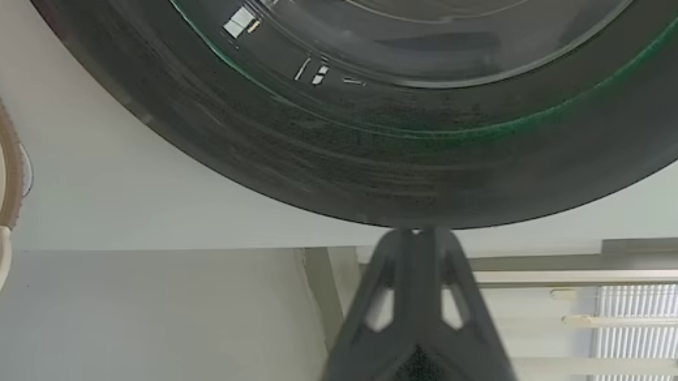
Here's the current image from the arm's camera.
depth of the spot at (172, 61) (millimetres)	390
lens-to-spot at (391, 179) distance (millimetres)	410
viewer distance to the spot at (631, 202) (millimetres)	438
the spot at (329, 127) vs the spot at (145, 215) farther	spot at (145, 215)
depth at the spot at (440, 80) (millimetres)	394
the spot at (344, 25) distance from viewpoint (millimetres)	413
